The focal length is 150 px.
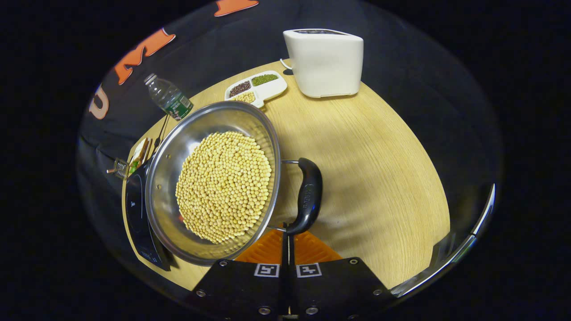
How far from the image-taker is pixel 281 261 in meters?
0.07

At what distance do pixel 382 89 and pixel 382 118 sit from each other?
45.6 cm

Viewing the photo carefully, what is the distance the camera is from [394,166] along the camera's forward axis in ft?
0.48

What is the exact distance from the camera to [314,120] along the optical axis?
8.08 inches

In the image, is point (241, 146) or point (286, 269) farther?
point (241, 146)

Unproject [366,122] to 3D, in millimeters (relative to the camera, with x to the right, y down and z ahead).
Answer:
(120, -71, 183)

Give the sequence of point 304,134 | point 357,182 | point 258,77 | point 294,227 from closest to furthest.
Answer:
point 294,227
point 357,182
point 304,134
point 258,77

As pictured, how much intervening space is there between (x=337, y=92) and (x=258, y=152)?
0.17m

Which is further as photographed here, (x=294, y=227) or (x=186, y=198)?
(x=186, y=198)

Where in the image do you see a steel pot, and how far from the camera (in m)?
(195, 129), 0.220 m

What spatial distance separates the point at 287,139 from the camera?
0.20m

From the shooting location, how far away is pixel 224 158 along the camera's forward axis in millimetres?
203

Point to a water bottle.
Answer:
[170,96]

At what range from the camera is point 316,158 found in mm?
178

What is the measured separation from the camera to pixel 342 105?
207 millimetres

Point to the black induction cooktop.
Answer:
(135, 209)

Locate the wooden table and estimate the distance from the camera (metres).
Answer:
(379,179), 0.146 metres

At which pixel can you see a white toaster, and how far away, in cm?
(326, 59), 14.0 cm

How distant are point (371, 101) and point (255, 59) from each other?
45.1 centimetres

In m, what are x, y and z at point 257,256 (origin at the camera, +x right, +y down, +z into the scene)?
(-0.020, 0.074, 0.079)

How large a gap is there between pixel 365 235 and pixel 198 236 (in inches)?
8.73

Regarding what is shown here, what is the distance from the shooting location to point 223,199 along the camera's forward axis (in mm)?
176
